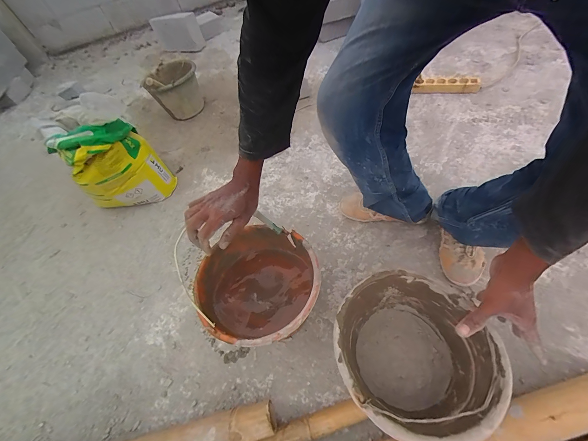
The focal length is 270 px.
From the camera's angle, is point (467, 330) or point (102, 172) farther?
point (102, 172)

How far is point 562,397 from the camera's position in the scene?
1.607ft

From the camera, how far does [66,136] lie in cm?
80.2

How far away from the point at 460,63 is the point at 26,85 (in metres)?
2.60

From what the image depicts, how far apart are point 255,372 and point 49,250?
859 mm

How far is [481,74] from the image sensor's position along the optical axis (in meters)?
1.21

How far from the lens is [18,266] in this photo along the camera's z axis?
0.91m

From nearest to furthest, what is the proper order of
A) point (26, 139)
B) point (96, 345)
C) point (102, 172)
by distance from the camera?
point (96, 345) < point (102, 172) < point (26, 139)

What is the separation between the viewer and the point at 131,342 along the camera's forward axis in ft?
2.41

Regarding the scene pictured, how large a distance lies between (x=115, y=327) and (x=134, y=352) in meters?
0.10

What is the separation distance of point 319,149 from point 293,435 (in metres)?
0.93

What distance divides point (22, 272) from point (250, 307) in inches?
33.78

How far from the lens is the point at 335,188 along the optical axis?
0.97m

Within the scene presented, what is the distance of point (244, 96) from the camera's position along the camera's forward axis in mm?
430

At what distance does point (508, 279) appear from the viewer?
396 mm

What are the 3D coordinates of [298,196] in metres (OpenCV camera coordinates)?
(0.018, -0.087, 0.971)

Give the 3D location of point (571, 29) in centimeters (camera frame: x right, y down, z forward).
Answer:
(37.3, -25.7, 35.8)

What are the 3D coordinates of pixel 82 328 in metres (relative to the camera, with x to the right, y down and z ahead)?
(-0.611, 0.311, 0.771)

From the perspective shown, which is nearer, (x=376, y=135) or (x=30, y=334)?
(x=376, y=135)

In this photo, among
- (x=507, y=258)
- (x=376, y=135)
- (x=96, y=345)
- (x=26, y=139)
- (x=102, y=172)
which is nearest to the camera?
(x=507, y=258)

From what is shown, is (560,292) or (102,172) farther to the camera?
(102,172)

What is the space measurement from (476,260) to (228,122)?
1180 millimetres

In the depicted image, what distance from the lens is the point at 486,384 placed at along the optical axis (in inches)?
18.07
